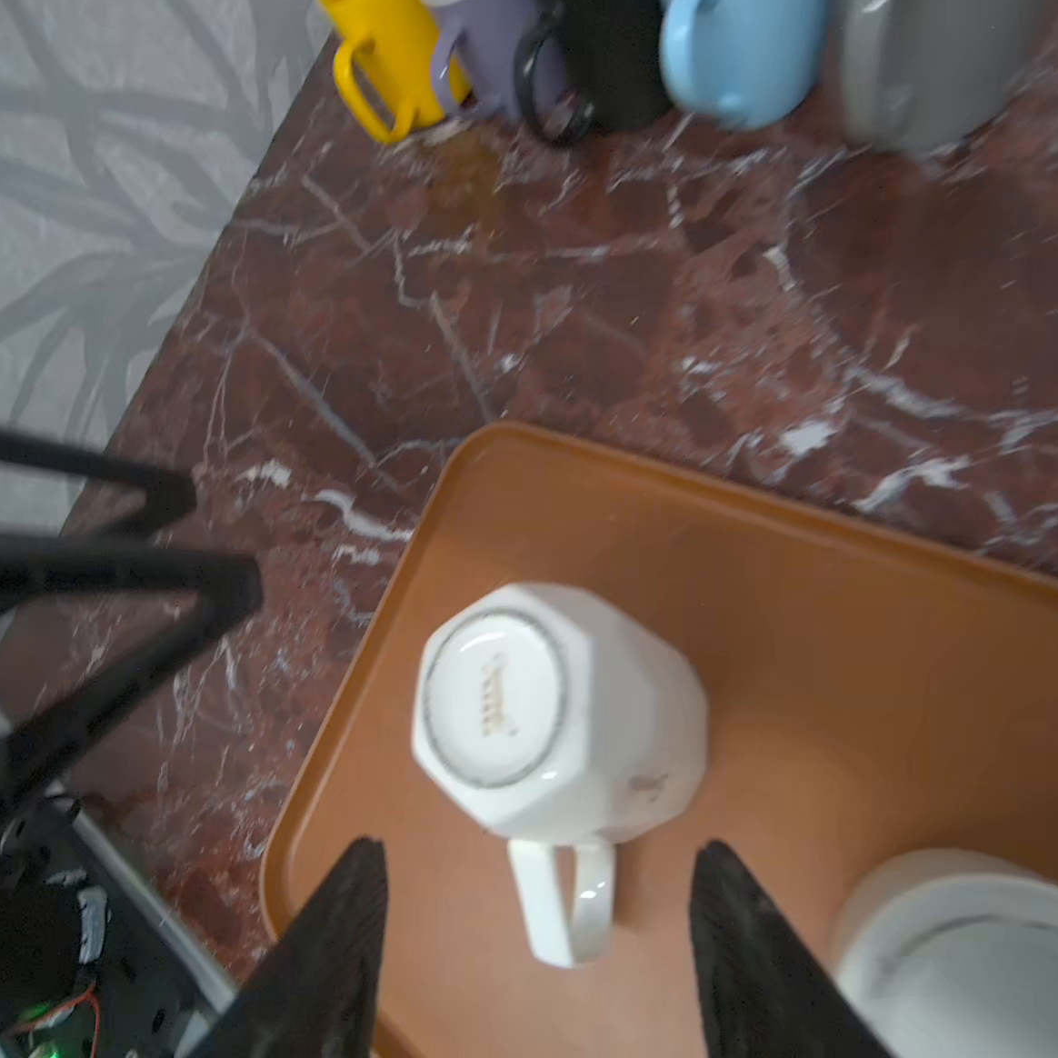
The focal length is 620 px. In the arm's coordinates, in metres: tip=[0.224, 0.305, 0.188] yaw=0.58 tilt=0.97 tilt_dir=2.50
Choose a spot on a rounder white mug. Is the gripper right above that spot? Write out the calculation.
Rounder white mug: pixel (561, 714)
Going straight down, the gripper lands at: (725, 828)
Error right in the image ≈ -0.019 m
Error up in the image ≈ 0.029 m
Image right, in the arm's axes = (cos(yaw), sin(yaw)) = (cos(0.58), sin(0.58)) = (0.836, 0.548)
Image up, in the arm's axes = (-sin(yaw), cos(yaw)) = (-0.548, 0.836)
Move = error right · image right + error up · image up = -0.019 · (0.836, 0.548) + 0.029 · (-0.548, 0.836) = (-0.032, 0.014) m
Goal = tip + move = (0.224, 0.305) + (-0.032, 0.014) = (0.192, 0.319) m
Length of the move = √((-0.032)² + 0.014²) = 0.035 m
Lined up (within 0.02 m)? 0.035 ≥ 0.02, so no
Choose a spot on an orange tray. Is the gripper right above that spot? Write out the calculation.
Orange tray: pixel (943, 700)
Going straight down, the gripper lands at: (725, 828)
Error right in the image ≈ 0.083 m
Error up in the image ≈ 0.040 m
Image right, in the arm's axes = (cos(yaw), sin(yaw)) = (cos(0.58), sin(0.58)) = (0.836, 0.548)
Image up, in the arm's axes = (-sin(yaw), cos(yaw)) = (-0.548, 0.836)
Move = error right · image right + error up · image up = 0.083 · (0.836, 0.548) + 0.040 · (-0.548, 0.836) = (0.047, 0.079) m
Goal = tip + move = (0.224, 0.305) + (0.047, 0.079) = (0.271, 0.384) m
Length of the move = √(0.047² + 0.079²) = 0.092 m
Lined up (within 0.02 m)? 0.092 ≥ 0.02, so no
